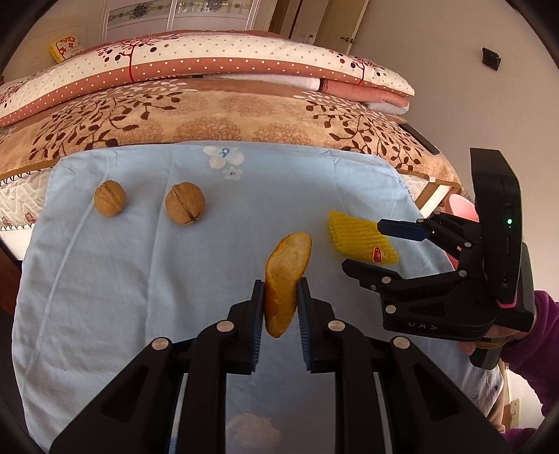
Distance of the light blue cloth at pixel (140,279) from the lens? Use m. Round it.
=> 0.14 metres
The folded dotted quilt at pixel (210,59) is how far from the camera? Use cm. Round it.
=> 36 centimetres
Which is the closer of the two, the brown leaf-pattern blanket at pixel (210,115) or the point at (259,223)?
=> the point at (259,223)
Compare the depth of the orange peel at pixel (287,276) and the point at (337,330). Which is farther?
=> the orange peel at pixel (287,276)
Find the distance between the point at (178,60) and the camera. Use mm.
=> 334 millimetres
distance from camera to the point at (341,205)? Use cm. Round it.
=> 25 centimetres
